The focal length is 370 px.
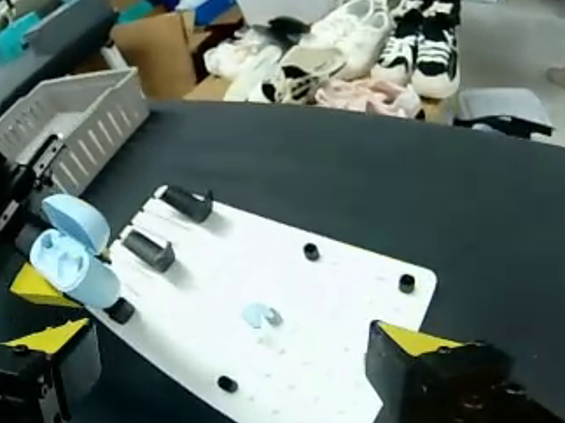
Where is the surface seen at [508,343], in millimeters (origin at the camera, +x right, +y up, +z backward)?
(162, -94, -215)

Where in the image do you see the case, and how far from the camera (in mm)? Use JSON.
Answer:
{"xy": [67, 250], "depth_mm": 154}

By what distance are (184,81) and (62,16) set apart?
24.86 inches

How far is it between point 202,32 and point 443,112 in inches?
61.31

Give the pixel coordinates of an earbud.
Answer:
(261, 317)

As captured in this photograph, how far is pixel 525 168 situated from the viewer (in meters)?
0.298

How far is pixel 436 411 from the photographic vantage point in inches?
2.55

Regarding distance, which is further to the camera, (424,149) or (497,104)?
(497,104)

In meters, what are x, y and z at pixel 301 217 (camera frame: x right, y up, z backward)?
(0.017, -0.006, -0.334)

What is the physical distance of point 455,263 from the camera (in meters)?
0.266

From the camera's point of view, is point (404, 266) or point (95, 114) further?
point (95, 114)

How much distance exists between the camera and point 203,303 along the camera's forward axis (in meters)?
0.291

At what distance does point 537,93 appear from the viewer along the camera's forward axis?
141.1cm

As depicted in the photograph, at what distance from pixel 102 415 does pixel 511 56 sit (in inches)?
87.52

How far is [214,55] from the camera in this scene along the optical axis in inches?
40.70

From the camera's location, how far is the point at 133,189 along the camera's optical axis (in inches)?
16.69

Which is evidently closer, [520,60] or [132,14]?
[520,60]

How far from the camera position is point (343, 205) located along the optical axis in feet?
1.084
